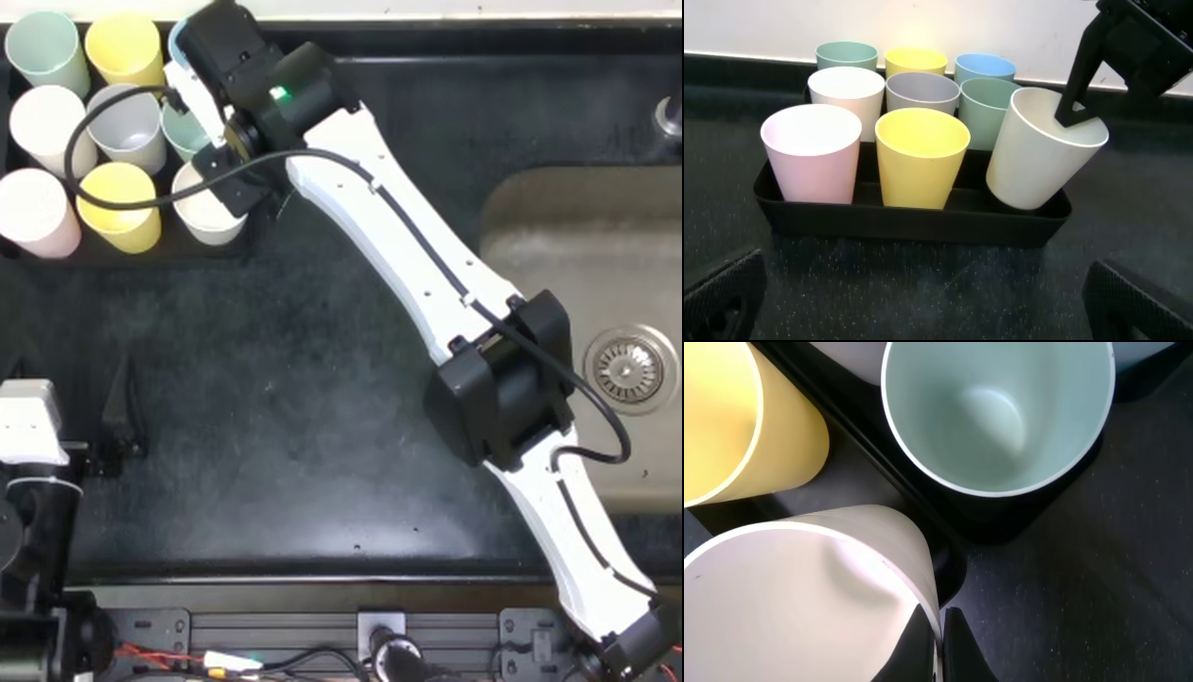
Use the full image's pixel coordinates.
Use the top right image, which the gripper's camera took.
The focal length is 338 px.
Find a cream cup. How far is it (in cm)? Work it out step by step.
Location: (1038, 153)
Edge pixels: (1000, 128), (1073, 174)
Size in pixels = sqrt((1073 - 1000)^2 + (174 - 128)^2) = 86 px
Physical size: about 6.5 cm
Distance from the camera = focal length * physical size / size in pixels = 338 * 6.5 / 86 = 25.5 cm
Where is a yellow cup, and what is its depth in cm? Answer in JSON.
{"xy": [920, 164], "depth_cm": 24.7}
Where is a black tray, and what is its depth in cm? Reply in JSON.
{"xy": [893, 221], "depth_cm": 27.3}
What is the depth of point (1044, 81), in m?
0.500
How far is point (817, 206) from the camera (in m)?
0.261
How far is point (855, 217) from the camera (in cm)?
26.9
